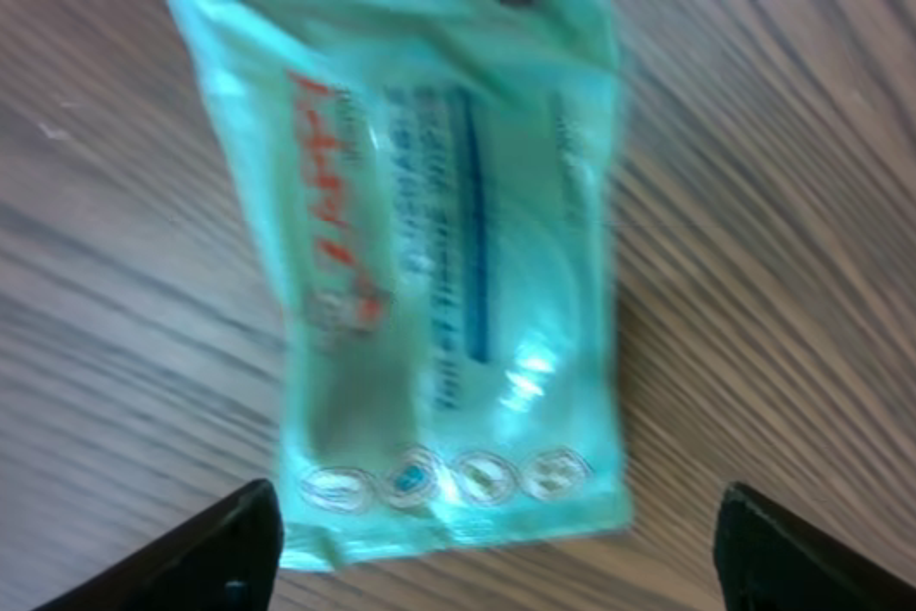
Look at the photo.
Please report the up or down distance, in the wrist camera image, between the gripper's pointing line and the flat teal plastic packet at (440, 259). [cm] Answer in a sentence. According to the wrist camera, the flat teal plastic packet at (440, 259) sits relative to the claw's center line at 3.2cm up.
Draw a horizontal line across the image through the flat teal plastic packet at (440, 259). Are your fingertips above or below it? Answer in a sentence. The fingertips appear below the flat teal plastic packet at (440, 259) in the image.
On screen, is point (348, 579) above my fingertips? No.
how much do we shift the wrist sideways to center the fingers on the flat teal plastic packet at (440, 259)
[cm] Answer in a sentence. The left/right gap between the gripper fingers and the flat teal plastic packet at (440, 259) measures 1.1cm to the left.
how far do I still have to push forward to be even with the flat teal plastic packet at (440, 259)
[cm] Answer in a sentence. Only counting the approach direction, the flat teal plastic packet at (440, 259) is forward of the fingertip plane by 3.9cm.
